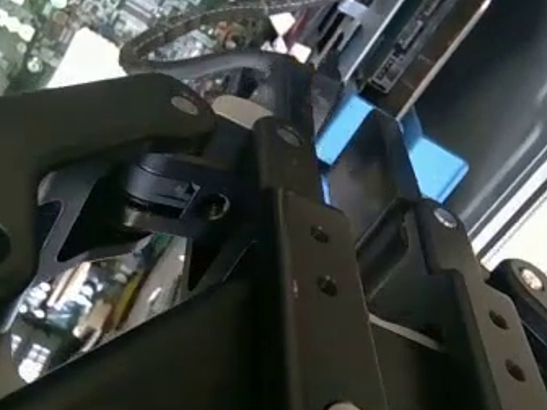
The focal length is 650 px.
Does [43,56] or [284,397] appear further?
[43,56]

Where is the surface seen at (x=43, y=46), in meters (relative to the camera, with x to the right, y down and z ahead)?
(-0.126, -0.087, 0.352)

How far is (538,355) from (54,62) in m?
0.315

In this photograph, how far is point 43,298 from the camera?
43.3 centimetres

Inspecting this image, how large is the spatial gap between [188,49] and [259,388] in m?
0.281

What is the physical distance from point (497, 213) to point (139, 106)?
15.6 cm

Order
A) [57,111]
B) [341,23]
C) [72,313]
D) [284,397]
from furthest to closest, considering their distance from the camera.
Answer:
[72,313], [341,23], [57,111], [284,397]

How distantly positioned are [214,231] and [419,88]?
0.125 m

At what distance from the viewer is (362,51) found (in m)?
0.218

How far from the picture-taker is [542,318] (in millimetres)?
109

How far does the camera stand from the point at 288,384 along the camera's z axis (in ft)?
0.229

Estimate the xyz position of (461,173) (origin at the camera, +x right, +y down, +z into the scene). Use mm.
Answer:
(66, -11, 225)

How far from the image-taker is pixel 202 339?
0.080 m

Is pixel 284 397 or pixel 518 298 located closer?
pixel 284 397

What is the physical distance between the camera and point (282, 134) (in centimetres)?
12.0

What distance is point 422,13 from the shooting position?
8.00 inches

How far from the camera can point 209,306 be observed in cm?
8.5

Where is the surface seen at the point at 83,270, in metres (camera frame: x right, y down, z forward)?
(-0.119, 0.041, 0.420)

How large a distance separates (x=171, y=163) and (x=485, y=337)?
0.056 m

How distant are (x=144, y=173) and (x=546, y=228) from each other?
362 millimetres

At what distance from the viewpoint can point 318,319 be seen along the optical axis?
7.9 cm

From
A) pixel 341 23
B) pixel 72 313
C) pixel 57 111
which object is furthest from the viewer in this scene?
pixel 72 313
